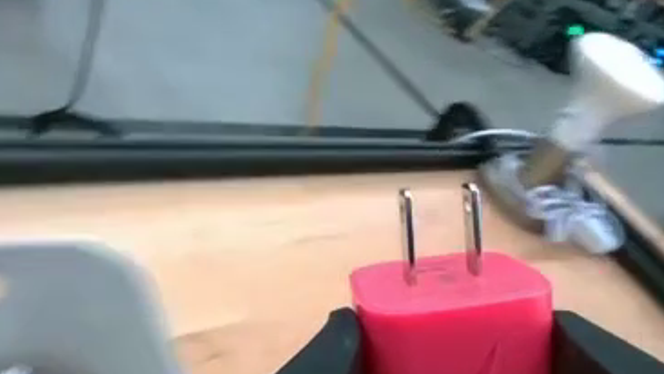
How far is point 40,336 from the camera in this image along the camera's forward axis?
229mm

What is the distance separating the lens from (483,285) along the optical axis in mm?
99

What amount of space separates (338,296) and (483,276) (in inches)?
10.58

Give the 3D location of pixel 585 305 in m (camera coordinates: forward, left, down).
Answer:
(0.479, -0.218, 0.102)

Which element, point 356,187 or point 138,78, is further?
point 138,78

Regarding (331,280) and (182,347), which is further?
(331,280)

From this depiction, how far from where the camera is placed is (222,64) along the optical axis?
7.844ft

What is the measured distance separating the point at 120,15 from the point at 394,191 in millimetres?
2142

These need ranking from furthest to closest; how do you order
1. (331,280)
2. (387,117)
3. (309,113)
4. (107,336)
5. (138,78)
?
(387,117) > (309,113) > (138,78) > (331,280) > (107,336)

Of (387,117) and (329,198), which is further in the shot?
(387,117)

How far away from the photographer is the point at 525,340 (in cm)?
9.2

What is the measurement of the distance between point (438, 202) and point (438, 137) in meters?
0.148

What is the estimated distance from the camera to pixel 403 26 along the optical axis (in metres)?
3.788

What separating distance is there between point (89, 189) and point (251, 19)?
2641 mm

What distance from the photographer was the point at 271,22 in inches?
115.23

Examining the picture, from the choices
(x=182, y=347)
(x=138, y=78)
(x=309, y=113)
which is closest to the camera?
(x=182, y=347)

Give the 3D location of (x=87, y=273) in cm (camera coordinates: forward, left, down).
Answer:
(21.3, 8.4, 3.0)

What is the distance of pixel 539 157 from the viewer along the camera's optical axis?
1.776 ft

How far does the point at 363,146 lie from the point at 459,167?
130 millimetres

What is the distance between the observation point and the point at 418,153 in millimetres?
531

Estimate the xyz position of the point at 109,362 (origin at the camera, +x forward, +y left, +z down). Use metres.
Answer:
(0.216, 0.079, 0.063)

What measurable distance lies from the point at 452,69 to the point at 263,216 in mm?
3319

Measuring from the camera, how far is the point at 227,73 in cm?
235.9
